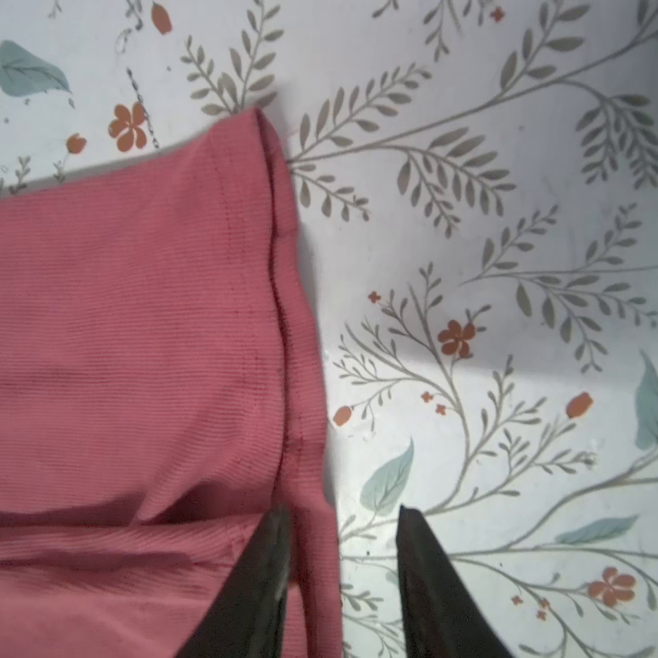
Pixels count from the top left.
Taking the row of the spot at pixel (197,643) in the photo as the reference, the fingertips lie above it.
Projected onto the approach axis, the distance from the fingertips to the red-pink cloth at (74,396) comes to 65 mm.
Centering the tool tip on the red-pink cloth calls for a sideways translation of 112 mm left.
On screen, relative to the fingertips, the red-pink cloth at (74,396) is higher.
